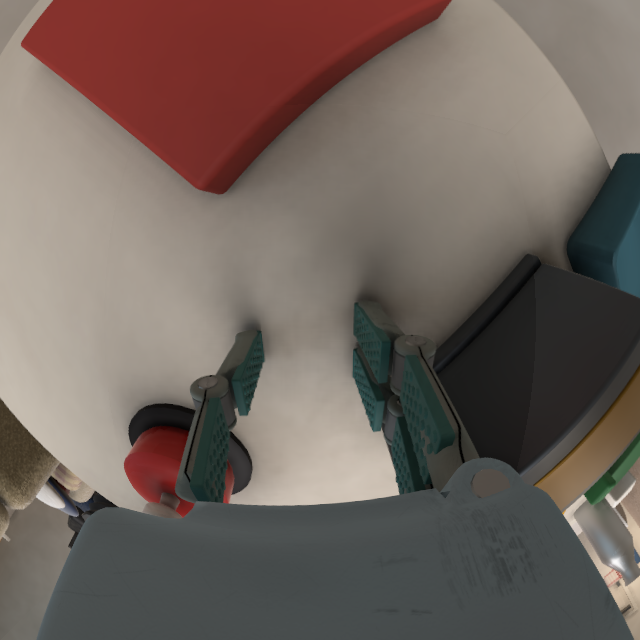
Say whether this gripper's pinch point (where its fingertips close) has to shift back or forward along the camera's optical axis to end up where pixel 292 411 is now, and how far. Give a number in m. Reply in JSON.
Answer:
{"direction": "forward", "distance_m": 0.035}

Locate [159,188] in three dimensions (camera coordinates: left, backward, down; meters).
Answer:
(0.083, -0.114, -0.068)

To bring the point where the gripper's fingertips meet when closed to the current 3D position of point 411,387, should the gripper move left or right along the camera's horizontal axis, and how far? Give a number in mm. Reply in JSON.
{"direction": "right", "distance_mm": 31}

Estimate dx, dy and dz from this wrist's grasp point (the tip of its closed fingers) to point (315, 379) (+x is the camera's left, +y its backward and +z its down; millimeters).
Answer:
(-3, -27, 16)

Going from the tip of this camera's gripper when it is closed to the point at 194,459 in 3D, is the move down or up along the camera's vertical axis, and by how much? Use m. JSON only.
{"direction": "down", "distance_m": 0.017}

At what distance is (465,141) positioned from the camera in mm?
110

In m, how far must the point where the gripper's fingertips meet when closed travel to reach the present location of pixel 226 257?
0.065

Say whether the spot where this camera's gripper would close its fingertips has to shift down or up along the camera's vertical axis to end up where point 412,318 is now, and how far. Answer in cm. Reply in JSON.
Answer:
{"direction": "up", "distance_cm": 2.0}

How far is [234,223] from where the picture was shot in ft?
0.407

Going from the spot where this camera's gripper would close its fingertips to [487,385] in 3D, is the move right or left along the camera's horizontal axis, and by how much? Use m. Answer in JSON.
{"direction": "right", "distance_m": 0.083}

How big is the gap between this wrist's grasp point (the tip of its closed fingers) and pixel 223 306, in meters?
0.053

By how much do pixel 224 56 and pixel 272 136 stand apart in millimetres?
44

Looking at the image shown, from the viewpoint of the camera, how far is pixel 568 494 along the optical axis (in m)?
0.086

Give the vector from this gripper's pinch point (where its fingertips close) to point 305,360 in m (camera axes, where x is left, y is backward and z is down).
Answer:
(0.003, -0.023, 0.004)

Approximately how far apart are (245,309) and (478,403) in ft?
0.406

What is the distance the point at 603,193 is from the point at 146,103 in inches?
11.07

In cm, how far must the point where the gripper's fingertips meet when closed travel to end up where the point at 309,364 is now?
2.4

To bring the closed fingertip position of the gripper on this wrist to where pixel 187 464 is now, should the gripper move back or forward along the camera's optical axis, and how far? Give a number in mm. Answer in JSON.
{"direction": "back", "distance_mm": 71}

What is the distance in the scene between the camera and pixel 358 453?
7.12 inches

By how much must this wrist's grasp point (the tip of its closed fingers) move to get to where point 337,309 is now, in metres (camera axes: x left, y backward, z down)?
(-0.014, -0.013, -0.024)
